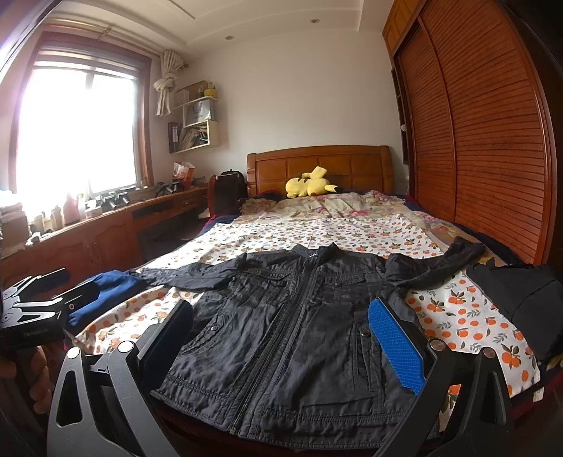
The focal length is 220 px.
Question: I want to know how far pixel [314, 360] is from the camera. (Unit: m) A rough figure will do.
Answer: 0.3 m.

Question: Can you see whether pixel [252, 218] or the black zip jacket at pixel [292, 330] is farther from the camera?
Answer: It would be pixel [252, 218].

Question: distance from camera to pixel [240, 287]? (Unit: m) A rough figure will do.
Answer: Depth: 0.6 m.

